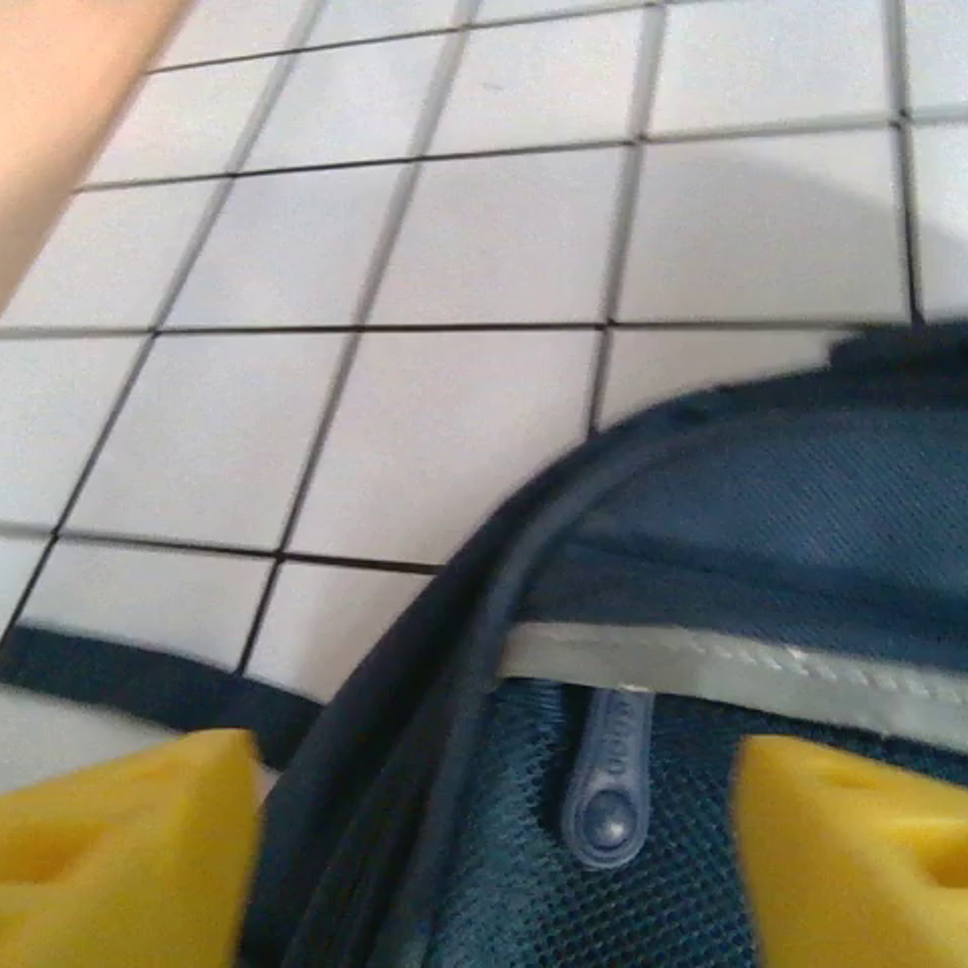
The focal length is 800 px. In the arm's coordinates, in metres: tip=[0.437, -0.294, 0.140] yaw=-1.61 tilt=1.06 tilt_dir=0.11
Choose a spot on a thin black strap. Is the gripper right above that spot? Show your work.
Thin black strap: at (178, 694)
Spot straight below the gripper: (625, 895)
Gap right in the picture: about -0.136 m
Gap up in the picture: about 0.061 m
Picture right, in the arm's axes = (cos(yaw), sin(yaw)) = (cos(-1.61), sin(-1.61)) = (-0.039, -0.999)
Picture up, in the arm's axes = (-sin(yaw), cos(yaw)) = (0.999, -0.039)
Move = gap right * picture right + gap up * picture up = -0.136 * (-0.039, -0.999) + 0.061 * (0.999, -0.039) = (0.066, 0.133) m
New position = tip + move = (0.437, -0.294) + (0.066, 0.133) = (0.503, -0.161) m
Length of the move = sqrt(0.066^2 + 0.133^2) = 0.148 m
Lined up (within 0.02 m)? 0.148 >= 0.02, so no
